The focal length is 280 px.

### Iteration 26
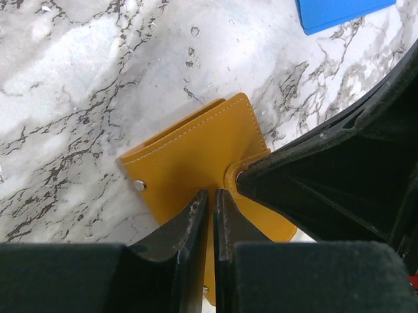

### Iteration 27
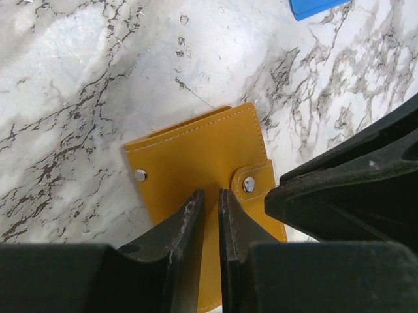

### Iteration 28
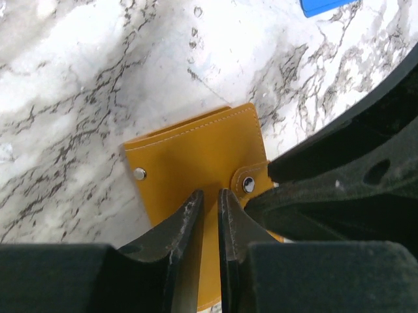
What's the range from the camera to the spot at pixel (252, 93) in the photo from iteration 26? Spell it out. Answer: Seven inches.
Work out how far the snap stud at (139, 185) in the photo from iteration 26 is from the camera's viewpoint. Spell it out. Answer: Six inches.
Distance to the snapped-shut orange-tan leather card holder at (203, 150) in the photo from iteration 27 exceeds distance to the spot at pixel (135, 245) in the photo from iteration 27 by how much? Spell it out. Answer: Three inches.
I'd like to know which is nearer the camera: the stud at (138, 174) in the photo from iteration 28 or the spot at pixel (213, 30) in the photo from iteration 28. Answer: The stud at (138, 174) in the photo from iteration 28.
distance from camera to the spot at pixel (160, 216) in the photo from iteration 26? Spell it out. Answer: Six inches.
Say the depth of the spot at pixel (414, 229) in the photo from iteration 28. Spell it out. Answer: Four inches.
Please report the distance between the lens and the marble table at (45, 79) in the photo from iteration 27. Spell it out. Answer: Five inches.
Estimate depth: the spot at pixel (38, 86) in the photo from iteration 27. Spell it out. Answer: Five inches.
